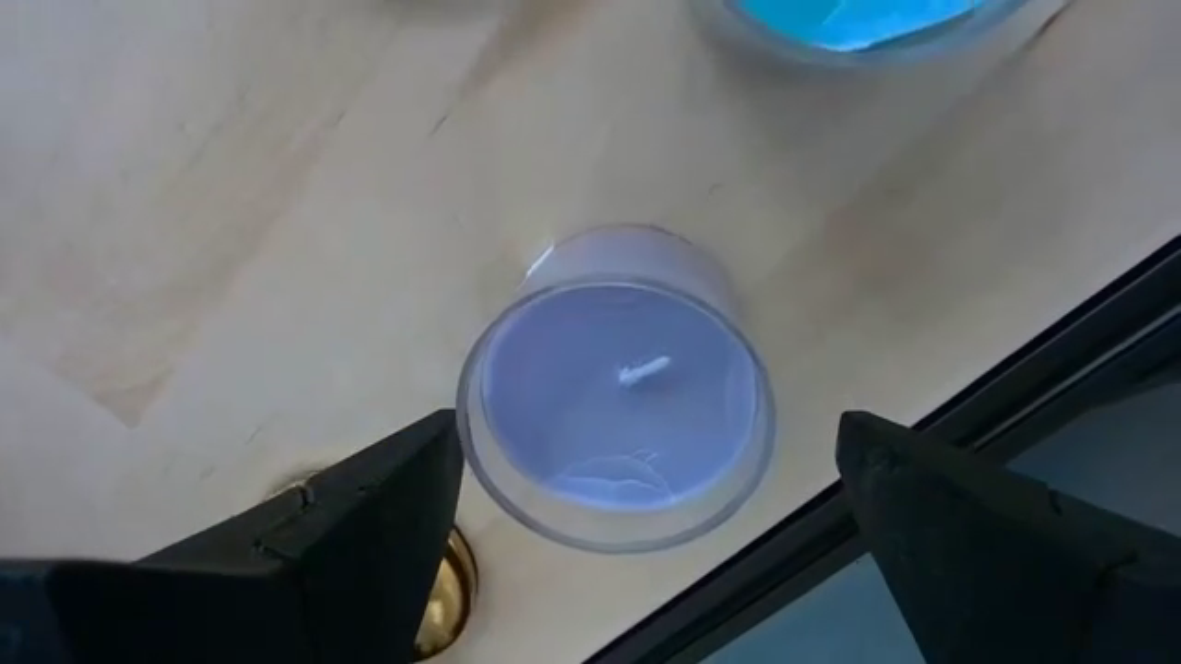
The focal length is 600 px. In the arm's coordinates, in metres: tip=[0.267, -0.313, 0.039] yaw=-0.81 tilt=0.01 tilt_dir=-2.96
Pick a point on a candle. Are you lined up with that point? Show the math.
Candle: at (617, 412)
Spot straight below the gripper: (645, 411)
Error right in the picture ≈ -0.006 m
Error up in the picture ≈ 0.000 m
Picture right, in the arm's axes = (cos(yaw), sin(yaw)) = (cos(-0.81), sin(-0.81)) = (0.689, -0.724)
Picture up, in the arm's axes = (-sin(yaw), cos(yaw)) = (0.724, 0.689)
Move = error right × picture right + error up × picture up = -0.006 × (0.689, -0.724) + 0.000 × (0.724, 0.689) = (-0.004, 0.004) m
Goal = tip + move = (0.267, -0.313) + (-0.004, 0.004) = (0.263, -0.309) m
Length of the move = √((-0.004)² + 0.004²) = 0.006 m
Lined up (within 0.02 m)? 0.006 < 0.02, so yes
